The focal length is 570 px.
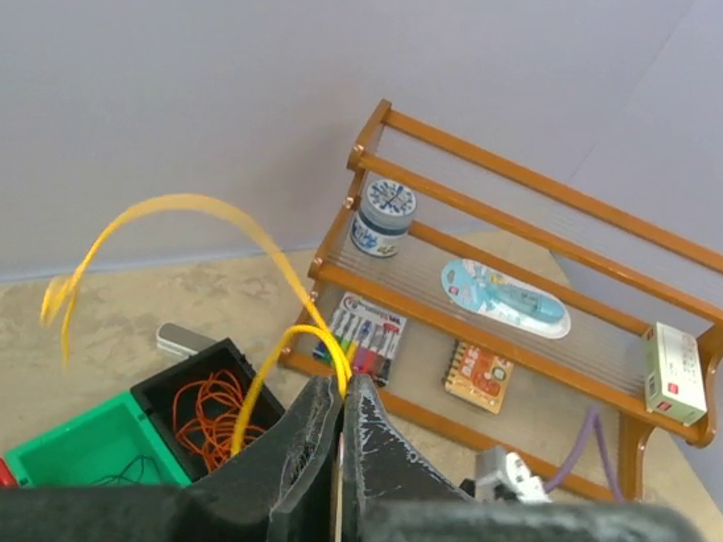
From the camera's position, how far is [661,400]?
613mm

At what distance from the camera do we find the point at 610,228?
2.018ft

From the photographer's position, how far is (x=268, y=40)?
0.590m

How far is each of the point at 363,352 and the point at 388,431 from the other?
2.109 ft

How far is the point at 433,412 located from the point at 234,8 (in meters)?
0.518

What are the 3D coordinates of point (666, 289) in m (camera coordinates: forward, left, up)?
(0.558, -0.306, -0.019)

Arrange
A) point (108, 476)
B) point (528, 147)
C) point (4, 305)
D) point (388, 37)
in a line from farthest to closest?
point (528, 147), point (4, 305), point (388, 37), point (108, 476)

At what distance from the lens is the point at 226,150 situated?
682mm

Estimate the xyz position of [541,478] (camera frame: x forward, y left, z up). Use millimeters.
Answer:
(706, -229, -264)

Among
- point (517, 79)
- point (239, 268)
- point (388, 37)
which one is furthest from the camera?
point (239, 268)

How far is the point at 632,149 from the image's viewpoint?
87.8 cm

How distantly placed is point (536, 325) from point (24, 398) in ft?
1.932

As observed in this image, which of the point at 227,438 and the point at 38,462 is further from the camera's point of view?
the point at 227,438

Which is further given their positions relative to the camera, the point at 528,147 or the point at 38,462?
the point at 528,147

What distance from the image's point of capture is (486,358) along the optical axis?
78.6cm

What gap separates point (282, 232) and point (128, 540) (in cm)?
81.3

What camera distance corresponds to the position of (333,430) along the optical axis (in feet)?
0.338

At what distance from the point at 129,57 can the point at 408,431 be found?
0.524m

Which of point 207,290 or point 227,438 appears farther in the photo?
point 207,290

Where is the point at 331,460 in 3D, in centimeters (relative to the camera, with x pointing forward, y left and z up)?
(9.2, 0.5, -3.1)

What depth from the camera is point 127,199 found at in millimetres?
686

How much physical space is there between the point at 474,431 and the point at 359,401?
2.097 ft

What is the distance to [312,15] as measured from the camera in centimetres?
58.5
